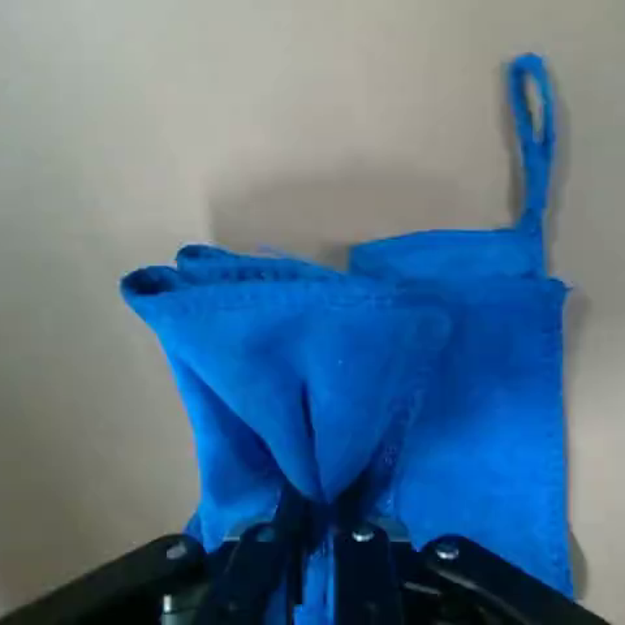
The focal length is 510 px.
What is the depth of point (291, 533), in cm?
11.4
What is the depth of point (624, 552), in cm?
16.5
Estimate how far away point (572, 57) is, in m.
0.130
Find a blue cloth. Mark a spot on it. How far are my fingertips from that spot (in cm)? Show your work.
Where the fingertips would meet: pixel (328, 491), depth ≈ 15.6 cm
Blue cloth: pixel (404, 371), depth ≈ 13.5 cm
Forward = object depth - fingertip depth = 13.5 - 15.6 = -2.1 cm
Right of the fingertips ≈ 2.1 cm
Down from the fingertips ≈ -3.9 cm
Straight-line distance = √(forward² + right² + down²) = √((-2.1)² + 2.1² + (-3.9)²) = 4.9 cm
